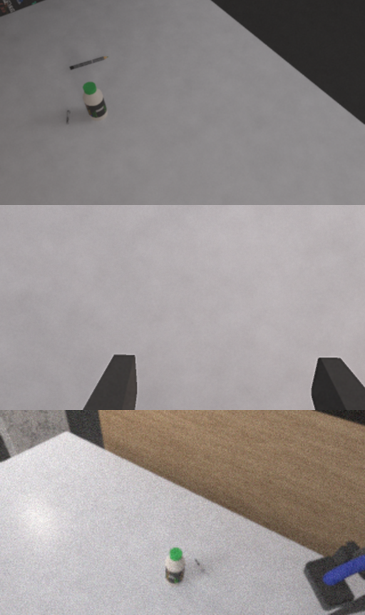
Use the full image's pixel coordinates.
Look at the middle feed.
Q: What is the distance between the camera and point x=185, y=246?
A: 34.8 centimeters from the camera.
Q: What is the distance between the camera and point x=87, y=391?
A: 38.2 centimeters from the camera.
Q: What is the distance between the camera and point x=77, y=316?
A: 35.7 centimeters from the camera.
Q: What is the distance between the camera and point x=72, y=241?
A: 33.6 centimeters from the camera.
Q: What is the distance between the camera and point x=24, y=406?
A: 38.0 centimeters from the camera.
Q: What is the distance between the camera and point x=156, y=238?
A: 34.3 centimeters from the camera.
